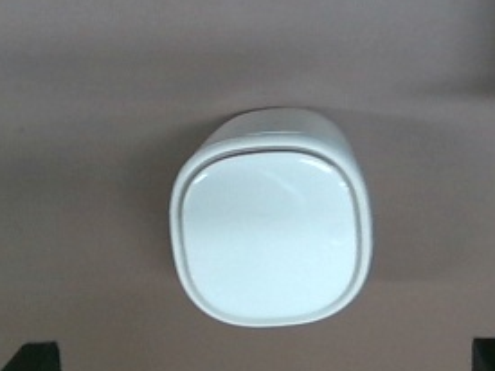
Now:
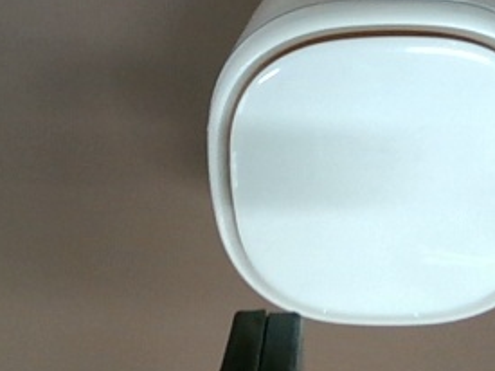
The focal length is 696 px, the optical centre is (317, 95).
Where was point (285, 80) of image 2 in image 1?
[209, 180]
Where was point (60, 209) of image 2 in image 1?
[69, 296]
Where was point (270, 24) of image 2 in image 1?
[201, 151]
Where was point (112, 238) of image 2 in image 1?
[106, 316]
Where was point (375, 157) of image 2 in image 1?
[260, 220]
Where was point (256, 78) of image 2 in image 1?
[194, 180]
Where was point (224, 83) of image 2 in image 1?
[177, 185]
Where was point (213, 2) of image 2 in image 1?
[174, 147]
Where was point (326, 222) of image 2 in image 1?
[236, 260]
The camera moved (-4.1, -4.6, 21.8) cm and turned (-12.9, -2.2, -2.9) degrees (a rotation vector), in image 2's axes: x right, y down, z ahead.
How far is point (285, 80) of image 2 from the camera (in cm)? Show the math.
In image 1: (209, 180)
Lens distortion: small
Corrected for the turn = (209, 180) rotated by (12.9, 2.2, 2.9) degrees = (236, 18)
Parallax in y = 18 - 80 = -62 px
Pixels from centre = 18 - 95 = -77 px
Depth = (focal length · move down - pixels from centre · move ahead) / parallax = (696 · (-4.6) - (-77) · 21.8) / (-62) = (-3201.6 - (-1678.6)) / (-62) = -1523 / (-62) = 24.6 cm
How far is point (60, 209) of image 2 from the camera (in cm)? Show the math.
In image 1: (69, 296)
Lens distortion: small
Corrected for the turn = (69, 296) rotated by (12.9, 2.2, 2.9) degrees = (102, 121)
Parallax in y = 121 - 209 = -88 px
Pixels from centre = 121 - 95 = 26 px
Depth = (focal length · move down - pixels from centre · move ahead) / parallax = (696 · (-4.6) - 26 · 21.8) / (-88) = (-3201.6 - 566.8) / (-88) = -3768.4 / (-88) = 42.8 cm
